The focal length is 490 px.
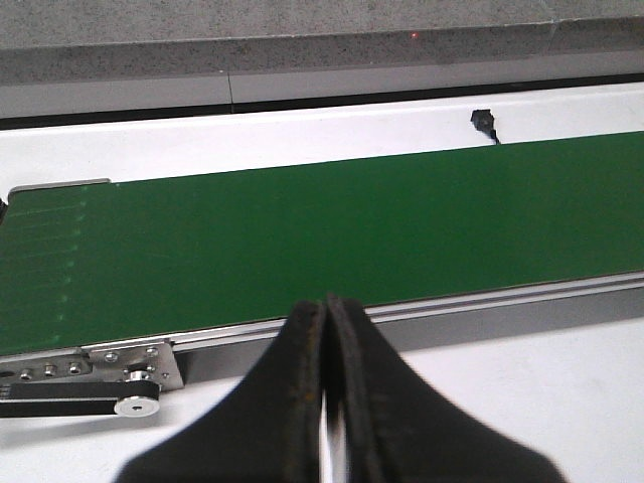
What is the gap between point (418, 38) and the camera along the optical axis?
0.546 metres

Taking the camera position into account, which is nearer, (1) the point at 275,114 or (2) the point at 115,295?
(2) the point at 115,295

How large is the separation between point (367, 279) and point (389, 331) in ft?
0.245

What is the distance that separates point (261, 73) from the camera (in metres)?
0.558

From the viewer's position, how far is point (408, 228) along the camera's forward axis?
1.237 feet

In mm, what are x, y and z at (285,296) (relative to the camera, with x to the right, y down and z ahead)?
(-26, 52, 335)

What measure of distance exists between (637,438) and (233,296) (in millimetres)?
295

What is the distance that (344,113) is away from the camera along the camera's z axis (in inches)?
23.34

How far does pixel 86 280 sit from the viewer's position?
34.1 cm

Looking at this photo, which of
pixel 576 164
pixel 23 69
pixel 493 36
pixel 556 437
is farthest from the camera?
pixel 493 36

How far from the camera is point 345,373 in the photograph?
8.3 cm

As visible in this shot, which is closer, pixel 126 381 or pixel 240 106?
pixel 126 381

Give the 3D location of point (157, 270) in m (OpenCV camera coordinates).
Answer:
(-0.116, 0.036, 0.347)

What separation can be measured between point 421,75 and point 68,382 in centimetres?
48.2

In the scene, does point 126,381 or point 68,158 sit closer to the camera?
point 126,381

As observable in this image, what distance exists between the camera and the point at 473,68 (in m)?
0.599

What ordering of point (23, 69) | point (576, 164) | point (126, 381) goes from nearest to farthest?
point (126, 381)
point (576, 164)
point (23, 69)

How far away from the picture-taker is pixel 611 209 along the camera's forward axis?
0.394 meters

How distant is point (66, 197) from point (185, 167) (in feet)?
0.478

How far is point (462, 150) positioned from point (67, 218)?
0.329m

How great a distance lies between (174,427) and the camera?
34.4 cm

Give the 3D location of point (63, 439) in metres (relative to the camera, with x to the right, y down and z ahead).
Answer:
(-0.175, 0.149, 0.337)

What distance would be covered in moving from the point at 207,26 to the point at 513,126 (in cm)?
36.4
